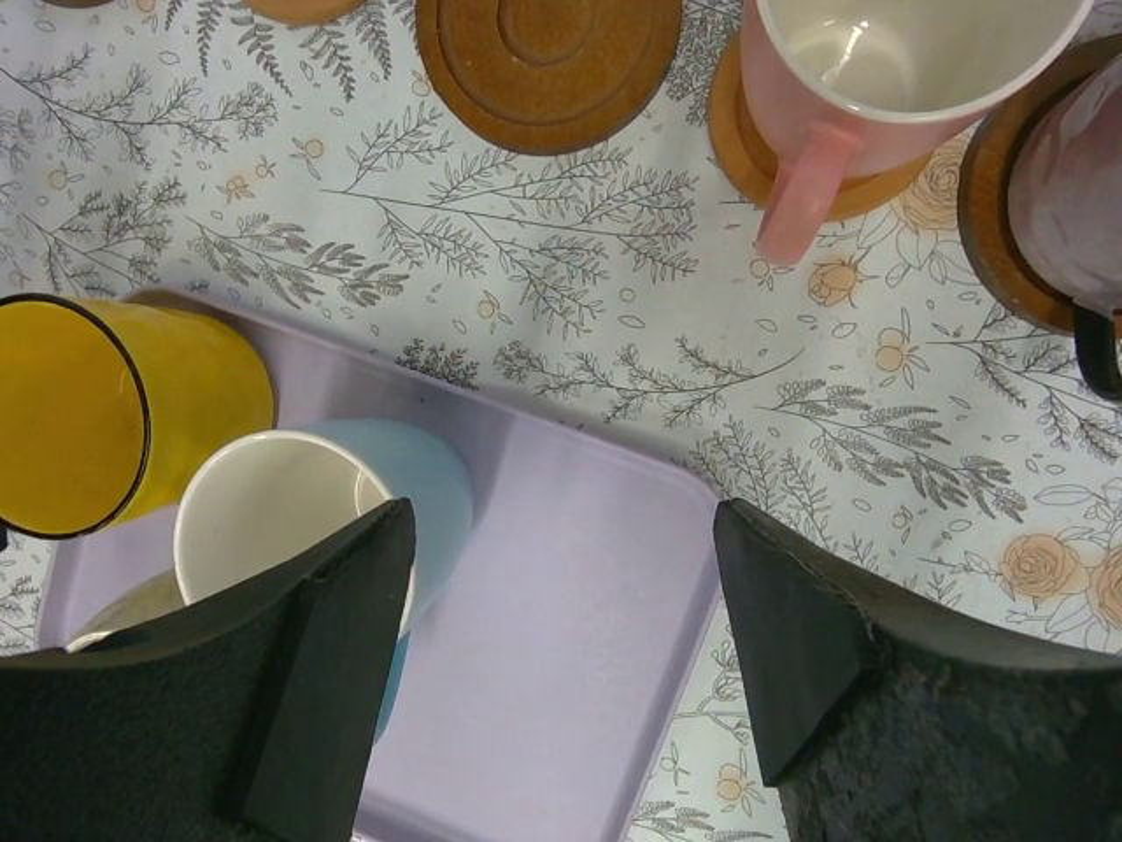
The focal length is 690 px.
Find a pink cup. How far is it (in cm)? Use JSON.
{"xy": [812, 79], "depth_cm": 17.2}
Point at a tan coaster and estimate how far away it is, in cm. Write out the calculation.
Pixel: (544, 78)
Edge pixels: (430, 77), (661, 77)
Size in pixels = 661 − 430 = 231 px
Physical size ≈ 9.5 cm
Depth = focal length × physical size ÷ size in pixels = 690 × 9.5 ÷ 231 = 28.4 cm
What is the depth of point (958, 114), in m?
0.17
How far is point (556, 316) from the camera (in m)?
0.30
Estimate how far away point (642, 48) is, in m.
0.27
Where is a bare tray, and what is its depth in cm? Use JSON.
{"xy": [547, 670], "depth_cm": 31.3}
